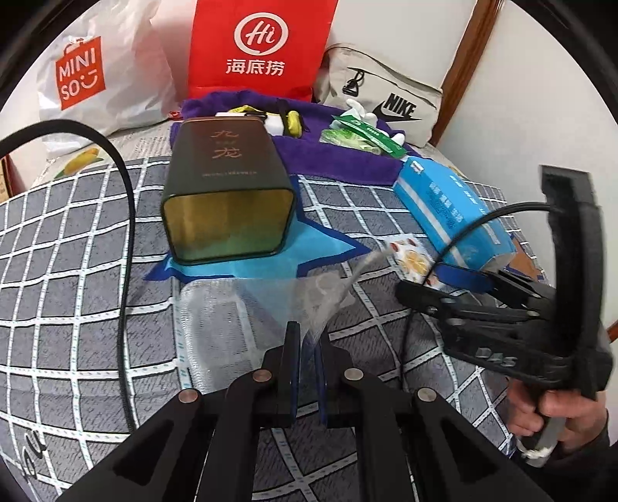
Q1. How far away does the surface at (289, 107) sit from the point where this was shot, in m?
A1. 0.345 meters

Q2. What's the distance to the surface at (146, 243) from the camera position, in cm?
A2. 14.7 centimeters

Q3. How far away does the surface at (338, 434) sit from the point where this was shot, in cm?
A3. 10.8 centimeters

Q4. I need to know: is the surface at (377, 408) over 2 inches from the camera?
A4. yes

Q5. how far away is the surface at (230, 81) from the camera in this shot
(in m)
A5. 0.292 meters

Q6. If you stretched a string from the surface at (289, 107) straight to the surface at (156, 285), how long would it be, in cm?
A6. 36.8 centimeters

